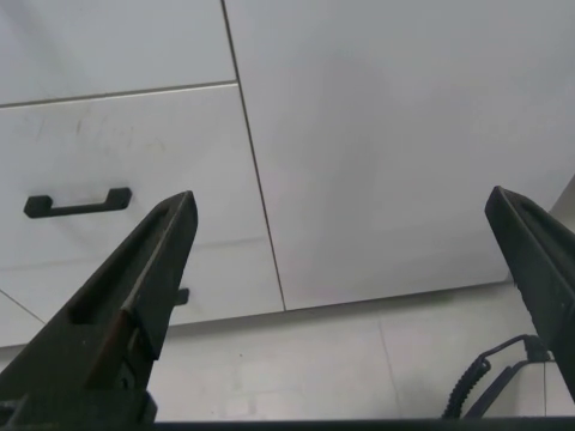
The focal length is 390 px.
deeper of the spot at x=468, y=328 and the spot at x=460, y=246:
The spot at x=468, y=328.
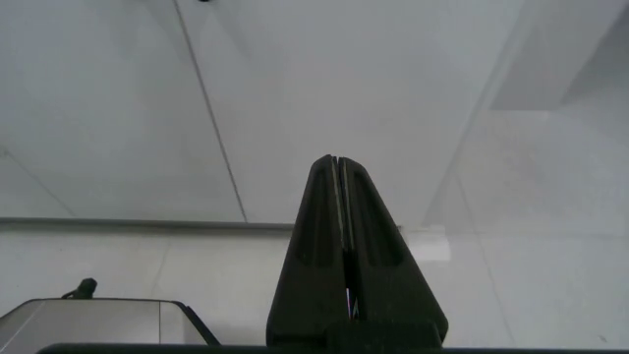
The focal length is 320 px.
deeper of the spot at x=251, y=274 and the spot at x=212, y=146:
The spot at x=251, y=274.
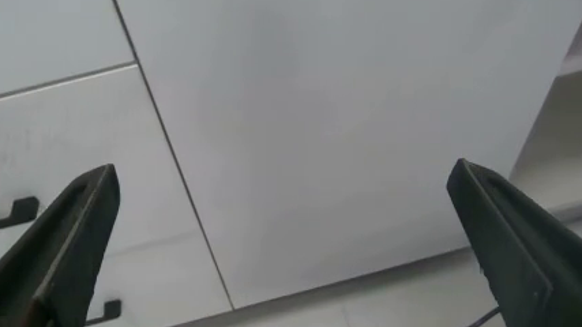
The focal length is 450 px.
deeper of the spot at x=445, y=41 and the spot at x=240, y=27:
The spot at x=445, y=41.
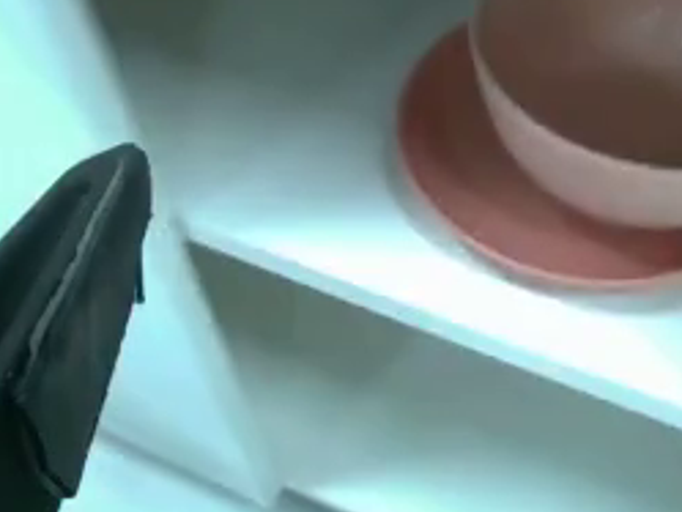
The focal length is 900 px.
deeper of the spot at x=456, y=4 and the spot at x=582, y=97:
The spot at x=456, y=4.
